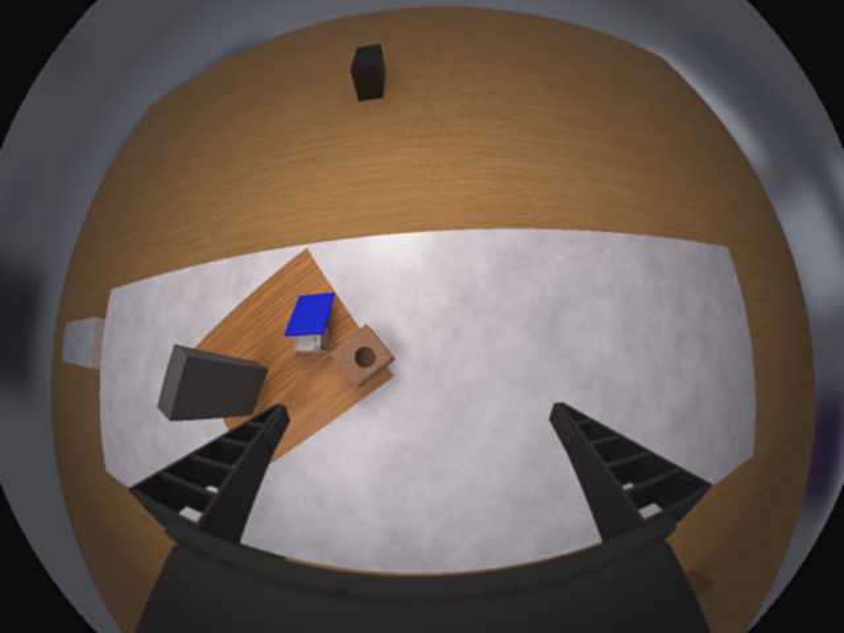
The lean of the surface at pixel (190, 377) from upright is 0°.
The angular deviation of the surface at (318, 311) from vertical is 60°.
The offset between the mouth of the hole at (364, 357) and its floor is 0.02 meters.
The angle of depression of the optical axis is 76°.
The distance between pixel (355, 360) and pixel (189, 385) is 0.21 meters.
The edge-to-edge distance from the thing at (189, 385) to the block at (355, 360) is 0.12 meters.
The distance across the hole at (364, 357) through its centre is 0.03 meters.
